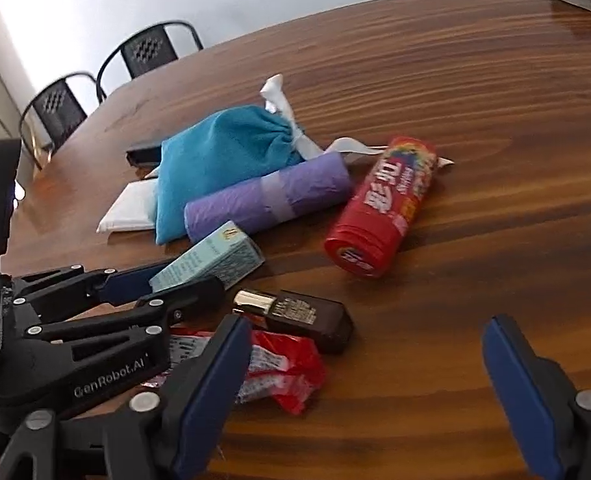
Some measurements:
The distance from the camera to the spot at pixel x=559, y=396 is 68 mm.
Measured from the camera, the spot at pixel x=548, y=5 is 402 mm away.
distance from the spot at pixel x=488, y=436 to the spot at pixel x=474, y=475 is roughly 17 mm
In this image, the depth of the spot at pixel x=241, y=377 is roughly 111 mm.
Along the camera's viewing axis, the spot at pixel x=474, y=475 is 123 mm out.
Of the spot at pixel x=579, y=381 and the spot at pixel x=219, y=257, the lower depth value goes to the spot at pixel x=579, y=381.
